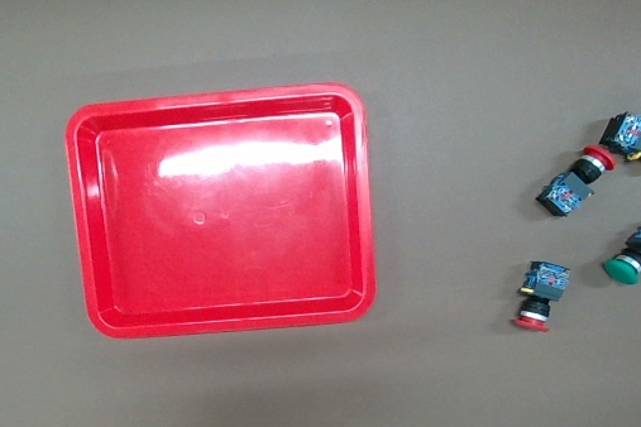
Hey, how wide's the red tray? No need to be exact. Answer: 0.33 m
Say the depth of the red tray. No need to be exact. Answer: 0.57 m
